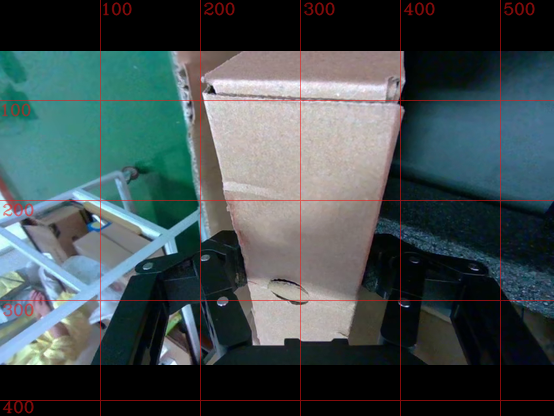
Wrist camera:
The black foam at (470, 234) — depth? 25.0 centimetres.
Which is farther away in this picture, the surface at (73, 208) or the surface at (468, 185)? The surface at (73, 208).
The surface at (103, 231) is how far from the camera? 102.3 centimetres.
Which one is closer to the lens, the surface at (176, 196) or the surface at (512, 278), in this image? The surface at (512, 278).
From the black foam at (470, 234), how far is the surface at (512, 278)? 4.4 centimetres.
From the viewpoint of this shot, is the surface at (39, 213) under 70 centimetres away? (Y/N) N.
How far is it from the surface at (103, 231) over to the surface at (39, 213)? 29.0 centimetres.
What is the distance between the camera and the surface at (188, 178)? 110.8 centimetres.
